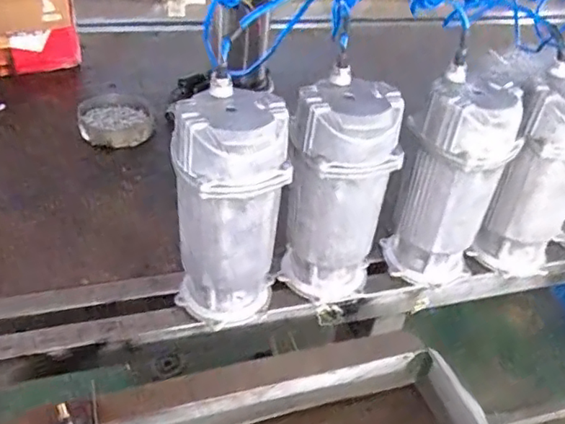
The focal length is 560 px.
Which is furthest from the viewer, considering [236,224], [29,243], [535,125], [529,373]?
[529,373]

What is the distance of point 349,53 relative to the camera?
1.693m

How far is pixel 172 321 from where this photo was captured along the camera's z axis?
2.475ft

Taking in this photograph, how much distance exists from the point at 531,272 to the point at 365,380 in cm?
34.1

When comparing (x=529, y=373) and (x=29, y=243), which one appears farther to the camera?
(x=529, y=373)

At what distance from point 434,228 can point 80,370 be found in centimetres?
51.0

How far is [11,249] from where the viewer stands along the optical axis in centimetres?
86.0

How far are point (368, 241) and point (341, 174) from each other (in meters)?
0.146

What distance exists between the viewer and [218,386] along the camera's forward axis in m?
0.697

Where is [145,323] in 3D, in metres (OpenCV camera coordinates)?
(-0.184, 0.149, 0.750)

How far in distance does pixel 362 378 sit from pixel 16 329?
0.465 m

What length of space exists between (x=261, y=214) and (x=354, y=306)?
26.1cm

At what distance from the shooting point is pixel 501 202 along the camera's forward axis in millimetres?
821

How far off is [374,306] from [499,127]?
318mm

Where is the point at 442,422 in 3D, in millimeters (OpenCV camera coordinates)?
(223, 293, 777)

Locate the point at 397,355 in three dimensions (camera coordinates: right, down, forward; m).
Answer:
(0.155, 0.193, 0.756)

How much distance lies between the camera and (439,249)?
80.0cm

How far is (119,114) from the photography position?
3.778 feet

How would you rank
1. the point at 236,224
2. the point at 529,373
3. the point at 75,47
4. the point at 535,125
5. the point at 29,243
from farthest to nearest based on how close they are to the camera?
the point at 529,373
the point at 75,47
the point at 29,243
the point at 535,125
the point at 236,224

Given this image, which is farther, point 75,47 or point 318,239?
point 75,47

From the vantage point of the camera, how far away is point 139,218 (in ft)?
2.981

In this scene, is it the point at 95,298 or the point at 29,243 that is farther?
the point at 29,243

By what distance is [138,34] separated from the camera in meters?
1.596
